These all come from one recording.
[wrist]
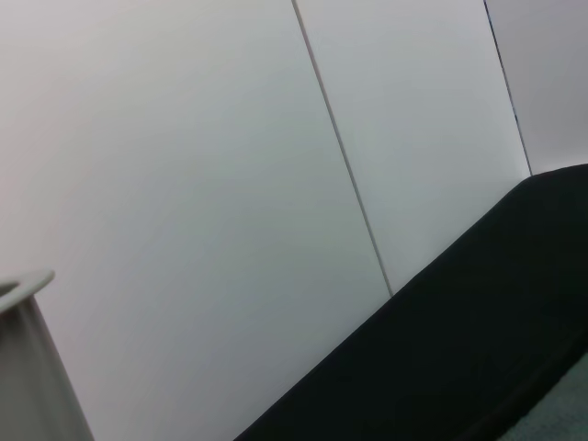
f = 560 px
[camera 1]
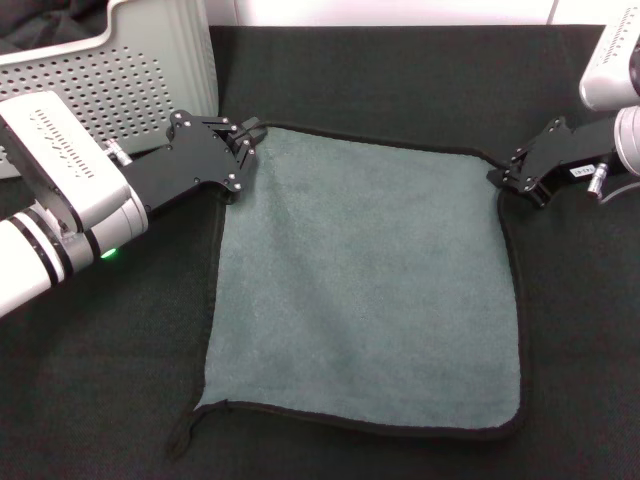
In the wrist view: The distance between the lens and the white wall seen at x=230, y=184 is 0.516 m.
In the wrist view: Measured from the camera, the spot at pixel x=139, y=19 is 0.462 m away.
